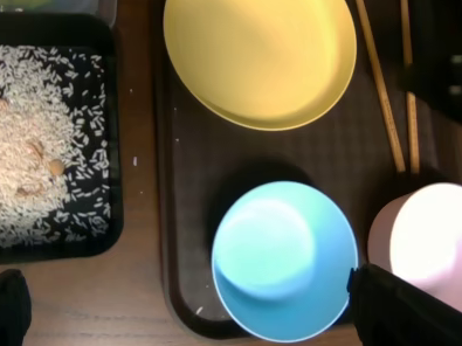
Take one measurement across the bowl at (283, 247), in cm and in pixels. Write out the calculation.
True span ≈ 11.9 cm
Edges: (264, 338), (302, 185)
Apparent span = √((302 - 264)² + (338 - 185)²) = 158 px
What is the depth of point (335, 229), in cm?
30.9
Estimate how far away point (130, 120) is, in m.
0.328
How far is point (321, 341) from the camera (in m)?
0.331
